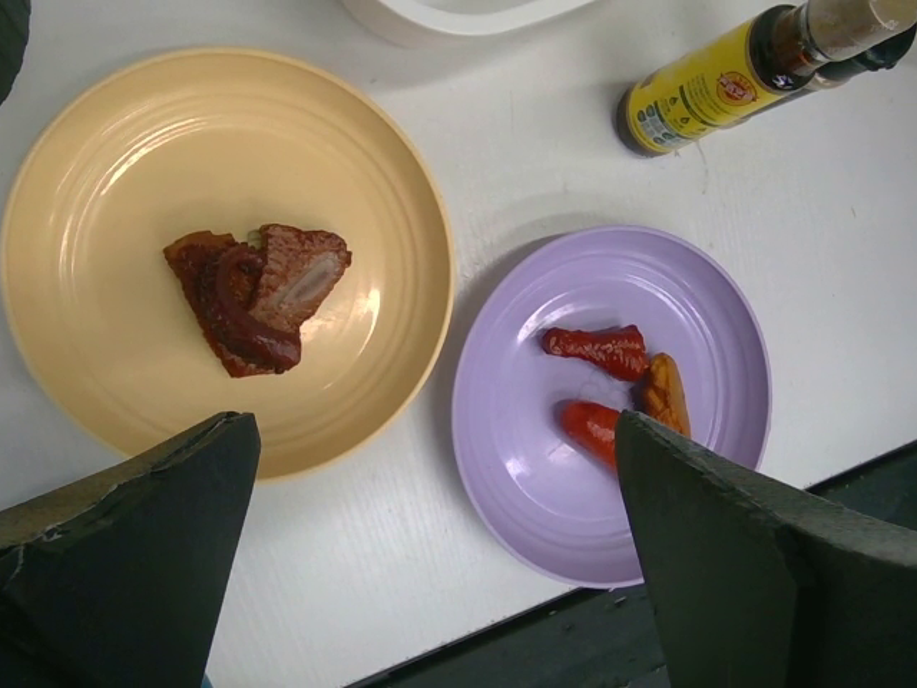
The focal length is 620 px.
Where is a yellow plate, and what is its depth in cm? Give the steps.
Pixel: (222, 142)
Edge pixels: (5, 220), (451, 296)
Size in pixels = sqrt((451 - 5)^2 + (296 - 220)^2) = 452 px
Physical size: about 19.8 cm
Distance from the camera = focal length * physical size / size in pixels = 620 * 19.8 / 452 = 27.2 cm
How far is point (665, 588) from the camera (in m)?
0.116
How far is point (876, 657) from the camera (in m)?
0.060
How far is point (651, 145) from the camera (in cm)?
34.7
